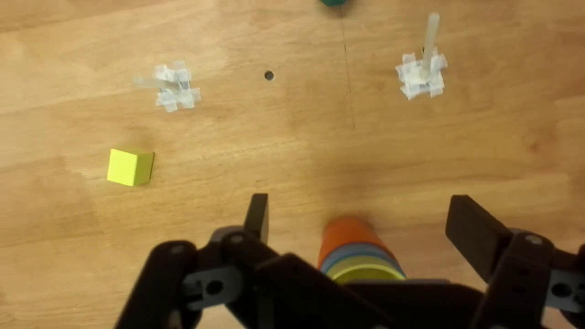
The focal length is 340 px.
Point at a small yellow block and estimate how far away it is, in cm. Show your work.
Pixel: (130, 163)
Edges: (128, 185), (131, 151)
Size in pixels = √((131 - 128)² + (185 - 151)²) = 34 px
True size ≈ 3.6 cm
Distance = focal length × true size / size in pixels = 340 × 3.6 / 34 = 36.0 cm
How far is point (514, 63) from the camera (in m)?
0.331
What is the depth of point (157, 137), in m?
0.363
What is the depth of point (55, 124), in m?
0.365
